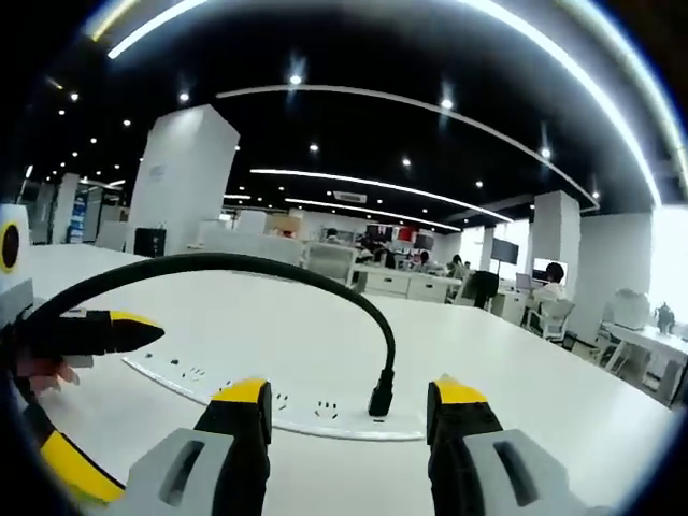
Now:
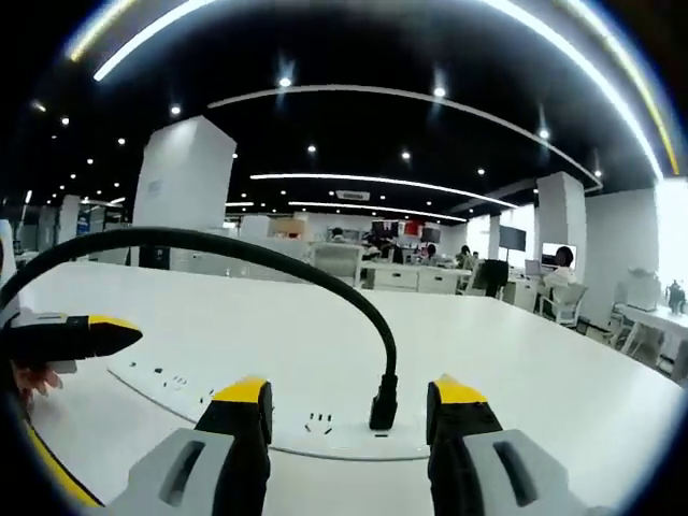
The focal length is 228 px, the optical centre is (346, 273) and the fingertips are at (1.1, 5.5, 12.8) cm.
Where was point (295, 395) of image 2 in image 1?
[303, 385]
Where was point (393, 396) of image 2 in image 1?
[390, 387]
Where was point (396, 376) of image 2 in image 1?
[393, 371]
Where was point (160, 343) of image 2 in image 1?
[177, 336]
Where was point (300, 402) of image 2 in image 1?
[308, 392]
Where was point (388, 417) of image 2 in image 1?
[385, 405]
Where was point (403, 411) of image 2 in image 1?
[400, 402]
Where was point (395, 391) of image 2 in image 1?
[391, 384]
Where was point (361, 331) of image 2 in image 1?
[360, 330]
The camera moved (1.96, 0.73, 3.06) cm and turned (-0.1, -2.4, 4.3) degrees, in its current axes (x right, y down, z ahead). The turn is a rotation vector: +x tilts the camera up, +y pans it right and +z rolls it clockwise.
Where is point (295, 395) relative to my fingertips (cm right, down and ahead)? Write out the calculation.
Match in image 1: (303, 385)
Lens distortion: too large to triangulate
Depth by eye ≈ 17.9 cm
Right of the camera ≈ -4.5 cm
Down from the camera ≈ 10.8 cm
Offset = (right, down, depth) - fingertips = (-4.5, 10.8, 17.9) - (1.1, 5.5, 12.8) = (-5.6, 5.3, 5.1) cm
Is that point where the fingertips would close? no
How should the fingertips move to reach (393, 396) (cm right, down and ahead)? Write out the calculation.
Match in image 1: (390, 387)
Lens distortion: too large to triangulate
Depth by eye ≈ 13.6 cm
Right of the camera ≈ 3.2 cm
Down from the camera ≈ 8.3 cm
Offset = (right, down, depth) - fingertips = (3.2, 8.3, 13.6) - (1.1, 5.5, 12.8) = (2.1, 2.8, 0.8) cm
Is that point where the fingertips would close? no
